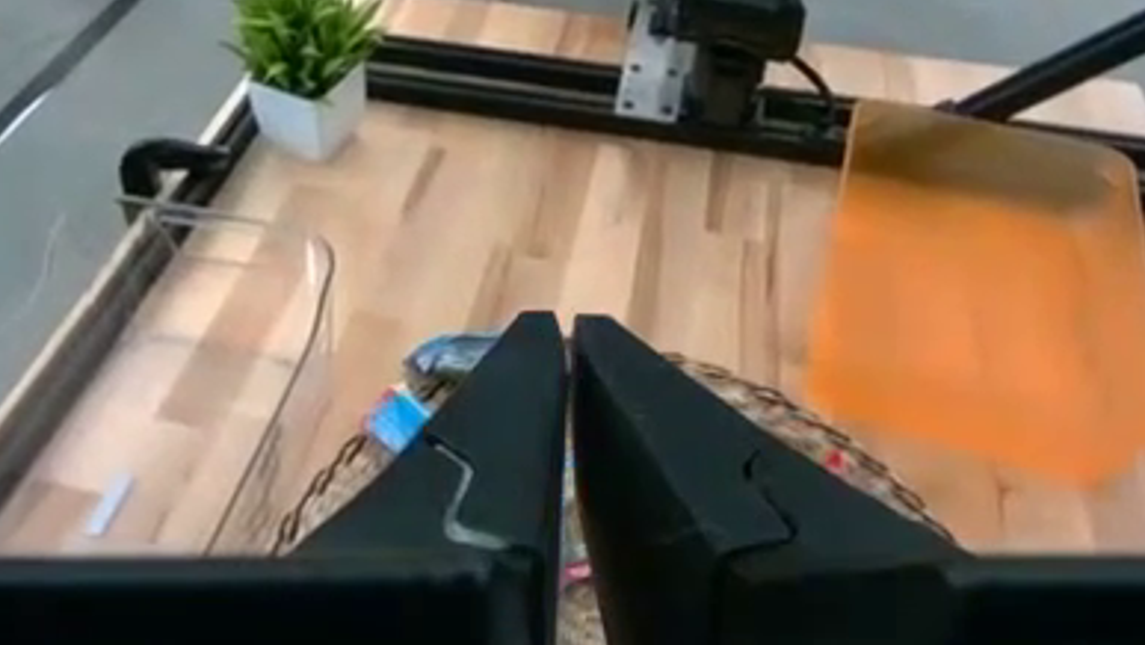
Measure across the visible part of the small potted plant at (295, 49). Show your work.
True size ~ 9.4 cm
Edges: (234, 37), (362, 62)
Size in the image = sqrt((362 - 234)**2 + (62 - 37)**2) = 130 px
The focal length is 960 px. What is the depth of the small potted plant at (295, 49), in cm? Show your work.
Depth = focal length * true size / size in the image = 960 * 9.4 / 130 = 69.4 cm
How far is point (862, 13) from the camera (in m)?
2.396
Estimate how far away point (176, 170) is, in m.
0.714
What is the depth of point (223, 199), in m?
0.715
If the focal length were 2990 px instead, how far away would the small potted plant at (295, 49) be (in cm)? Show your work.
Depth = focal length * true size / size in the image = 2990 * 9.4 / 130 = 216.2 cm
